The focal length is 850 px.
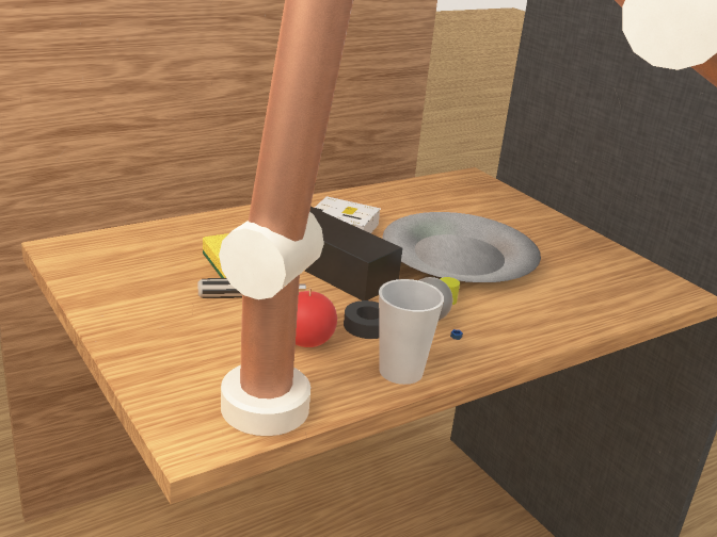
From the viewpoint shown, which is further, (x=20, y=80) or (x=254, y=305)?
(x=20, y=80)

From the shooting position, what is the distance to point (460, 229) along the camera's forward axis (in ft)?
4.33

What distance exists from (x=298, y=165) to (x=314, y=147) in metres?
0.02

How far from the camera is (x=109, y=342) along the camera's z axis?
3.190ft

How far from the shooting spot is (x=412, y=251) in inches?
48.79

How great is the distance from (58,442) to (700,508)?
4.348 feet

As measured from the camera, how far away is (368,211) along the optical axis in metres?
1.30

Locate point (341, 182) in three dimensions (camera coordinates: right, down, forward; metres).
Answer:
(-0.033, -0.170, 1.678)

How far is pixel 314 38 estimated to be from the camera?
0.67 m

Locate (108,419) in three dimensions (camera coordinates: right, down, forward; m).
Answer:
(-0.478, 0.289, 1.615)

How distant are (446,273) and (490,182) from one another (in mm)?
398

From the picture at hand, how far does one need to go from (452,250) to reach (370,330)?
0.932ft

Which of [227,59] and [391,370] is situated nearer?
[391,370]

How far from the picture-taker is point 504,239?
129.4 centimetres

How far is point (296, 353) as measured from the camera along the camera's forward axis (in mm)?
988

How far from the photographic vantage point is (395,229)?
1.28 metres

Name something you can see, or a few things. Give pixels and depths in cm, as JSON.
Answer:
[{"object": "box", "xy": [354, 258], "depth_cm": 109.5}, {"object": "cup", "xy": [407, 328], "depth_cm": 90.9}, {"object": "plate", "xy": [463, 246], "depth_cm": 127.5}]
